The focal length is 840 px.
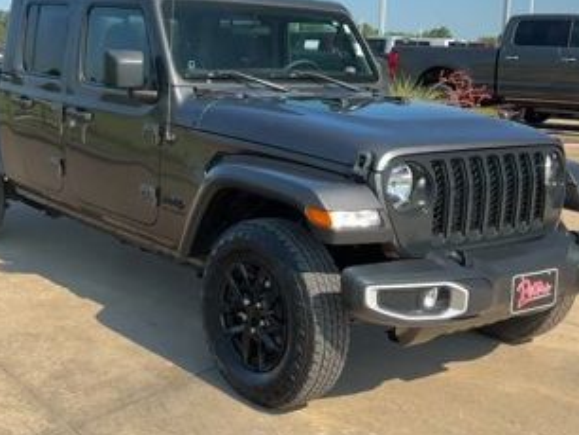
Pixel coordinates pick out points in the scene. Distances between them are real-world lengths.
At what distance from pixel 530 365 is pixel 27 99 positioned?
348 cm

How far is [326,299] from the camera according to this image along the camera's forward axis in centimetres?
341

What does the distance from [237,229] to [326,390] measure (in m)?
0.78

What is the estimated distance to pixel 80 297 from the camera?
16.6 ft

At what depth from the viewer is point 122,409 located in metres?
3.59

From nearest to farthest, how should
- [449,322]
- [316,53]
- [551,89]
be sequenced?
1. [449,322]
2. [316,53]
3. [551,89]

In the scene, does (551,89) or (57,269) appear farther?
(551,89)

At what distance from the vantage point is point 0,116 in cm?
576

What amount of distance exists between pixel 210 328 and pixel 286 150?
0.91 m

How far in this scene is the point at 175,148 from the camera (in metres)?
4.21

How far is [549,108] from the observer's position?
544 inches

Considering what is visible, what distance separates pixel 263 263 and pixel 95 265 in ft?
8.35

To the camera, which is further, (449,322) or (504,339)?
(504,339)

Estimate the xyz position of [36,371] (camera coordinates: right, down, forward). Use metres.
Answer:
(-1.20, 0.73, 3.94)

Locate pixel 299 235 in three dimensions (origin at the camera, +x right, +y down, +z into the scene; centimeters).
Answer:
(4, 7, 353)

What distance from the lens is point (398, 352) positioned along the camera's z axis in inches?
176

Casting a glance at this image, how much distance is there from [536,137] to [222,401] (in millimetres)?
1920

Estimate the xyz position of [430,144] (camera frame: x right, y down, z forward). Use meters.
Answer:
(0.58, -0.30, 3.54)

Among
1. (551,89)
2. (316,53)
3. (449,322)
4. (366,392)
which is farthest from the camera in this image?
(551,89)

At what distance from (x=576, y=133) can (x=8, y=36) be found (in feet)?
38.7

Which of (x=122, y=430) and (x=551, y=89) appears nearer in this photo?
(x=122, y=430)

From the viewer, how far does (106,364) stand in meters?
4.08

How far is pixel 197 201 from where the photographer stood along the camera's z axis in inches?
156
